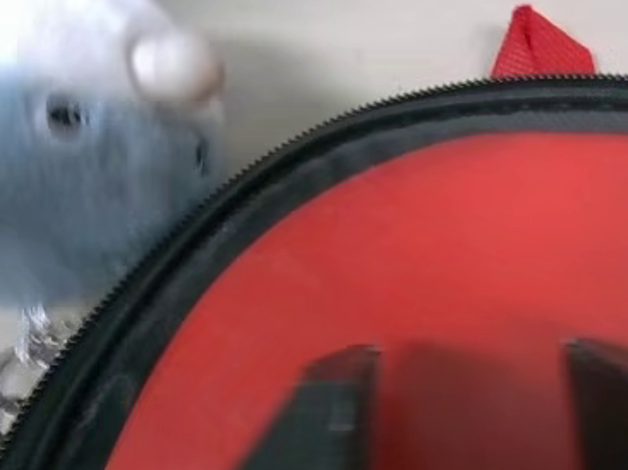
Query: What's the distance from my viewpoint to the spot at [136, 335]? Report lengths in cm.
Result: 11.4 centimeters
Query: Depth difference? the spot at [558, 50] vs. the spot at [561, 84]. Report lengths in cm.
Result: 3.2 centimeters
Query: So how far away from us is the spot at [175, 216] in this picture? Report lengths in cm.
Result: 12.5 centimeters
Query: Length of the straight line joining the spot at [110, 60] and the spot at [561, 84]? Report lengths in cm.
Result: 8.4 centimeters
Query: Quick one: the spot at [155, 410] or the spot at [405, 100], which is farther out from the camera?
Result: the spot at [405, 100]
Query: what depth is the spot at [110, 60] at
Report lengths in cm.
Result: 12.7 centimeters
